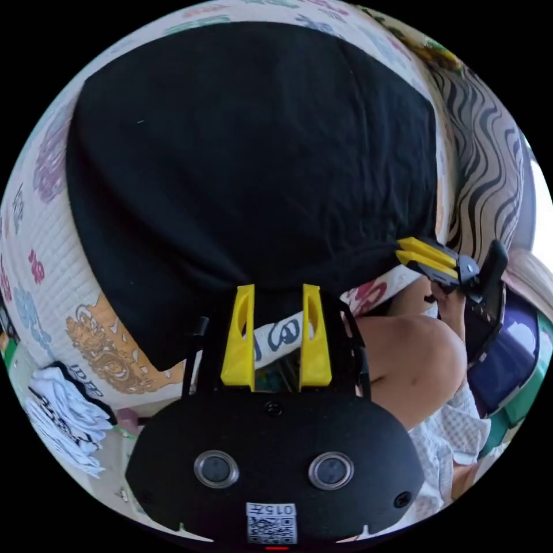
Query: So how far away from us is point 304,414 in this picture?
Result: Depth: 4.4 centimetres.
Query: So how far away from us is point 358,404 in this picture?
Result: Depth: 4.5 centimetres.
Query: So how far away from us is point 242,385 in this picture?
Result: Depth: 6.0 centimetres.
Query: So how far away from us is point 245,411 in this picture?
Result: Depth: 4.4 centimetres.
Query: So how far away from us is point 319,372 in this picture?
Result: Depth: 6.3 centimetres.
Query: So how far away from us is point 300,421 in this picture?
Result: Depth: 4.2 centimetres.
